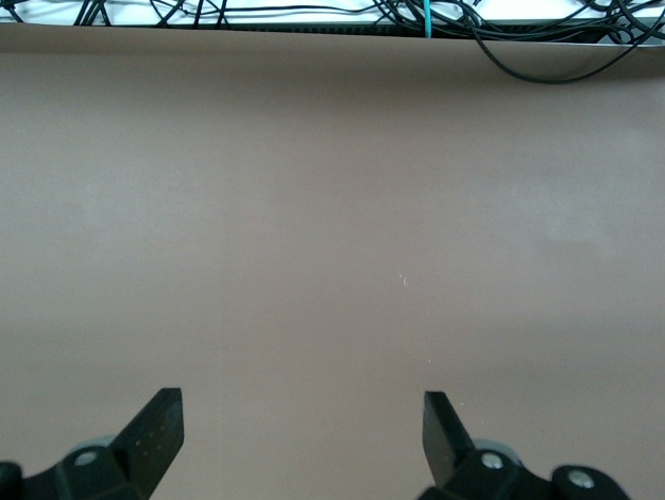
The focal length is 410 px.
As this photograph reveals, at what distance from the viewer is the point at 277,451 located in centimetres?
59.1

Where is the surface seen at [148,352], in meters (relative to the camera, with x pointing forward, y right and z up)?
(0.590, -0.266, -0.148)

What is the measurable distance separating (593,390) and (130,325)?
682 millimetres

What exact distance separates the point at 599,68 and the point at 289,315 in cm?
58.0

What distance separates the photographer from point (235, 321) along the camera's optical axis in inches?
23.30

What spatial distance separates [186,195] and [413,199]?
328 mm

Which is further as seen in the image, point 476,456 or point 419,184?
point 419,184

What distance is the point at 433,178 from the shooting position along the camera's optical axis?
59.6 cm

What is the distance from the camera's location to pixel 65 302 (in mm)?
589

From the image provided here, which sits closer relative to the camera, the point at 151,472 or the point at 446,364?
the point at 151,472

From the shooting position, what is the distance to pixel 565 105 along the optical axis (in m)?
0.598

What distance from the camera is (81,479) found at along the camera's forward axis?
0.322 ft

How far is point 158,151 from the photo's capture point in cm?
59.2

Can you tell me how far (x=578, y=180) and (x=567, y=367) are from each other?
27.5cm

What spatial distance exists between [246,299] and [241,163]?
19.6 centimetres

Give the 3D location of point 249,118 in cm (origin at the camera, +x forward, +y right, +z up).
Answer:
(59.3, -12.0, 19.0)

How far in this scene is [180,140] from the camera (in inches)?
23.30

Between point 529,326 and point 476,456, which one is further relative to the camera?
point 529,326

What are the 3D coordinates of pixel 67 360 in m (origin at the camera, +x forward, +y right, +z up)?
(0.589, -0.382, -0.159)

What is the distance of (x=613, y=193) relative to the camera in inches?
23.54

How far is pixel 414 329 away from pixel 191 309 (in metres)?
0.323
